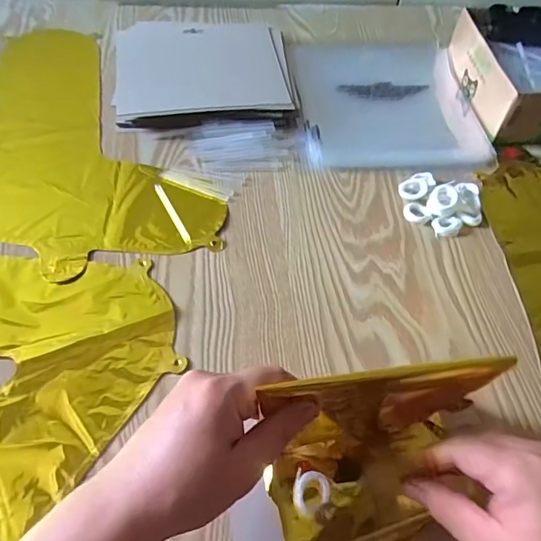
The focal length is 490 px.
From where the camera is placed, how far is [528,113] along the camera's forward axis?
54.1cm

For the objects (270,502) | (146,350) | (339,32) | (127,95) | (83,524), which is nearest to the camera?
(83,524)

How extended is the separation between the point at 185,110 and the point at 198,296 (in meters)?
0.251

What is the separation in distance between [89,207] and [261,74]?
26.7 cm

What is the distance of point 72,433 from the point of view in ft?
1.174

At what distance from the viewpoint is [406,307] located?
437 millimetres

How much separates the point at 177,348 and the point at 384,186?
0.923 feet

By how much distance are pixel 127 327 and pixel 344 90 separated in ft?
1.310

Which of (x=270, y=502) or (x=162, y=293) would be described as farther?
(x=162, y=293)

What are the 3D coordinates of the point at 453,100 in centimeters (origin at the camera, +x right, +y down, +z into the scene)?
(24.5, -22.7, 65.1)

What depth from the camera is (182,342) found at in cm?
40.4

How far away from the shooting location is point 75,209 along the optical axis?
490 millimetres

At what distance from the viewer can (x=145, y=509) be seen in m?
0.234

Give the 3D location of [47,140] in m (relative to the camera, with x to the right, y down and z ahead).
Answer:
(-0.253, -0.148, 0.554)

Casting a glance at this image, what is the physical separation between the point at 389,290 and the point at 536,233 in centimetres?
17.0

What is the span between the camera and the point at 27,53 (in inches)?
25.28

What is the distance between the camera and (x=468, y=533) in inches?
10.26

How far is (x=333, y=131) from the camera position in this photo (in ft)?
1.999

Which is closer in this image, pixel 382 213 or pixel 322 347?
pixel 322 347

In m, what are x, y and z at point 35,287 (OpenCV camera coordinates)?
(-0.205, 0.015, 0.426)

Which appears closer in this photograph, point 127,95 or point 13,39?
point 127,95

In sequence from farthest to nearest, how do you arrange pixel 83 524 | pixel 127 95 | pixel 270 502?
pixel 127 95
pixel 270 502
pixel 83 524

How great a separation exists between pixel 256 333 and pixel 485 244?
0.251 meters
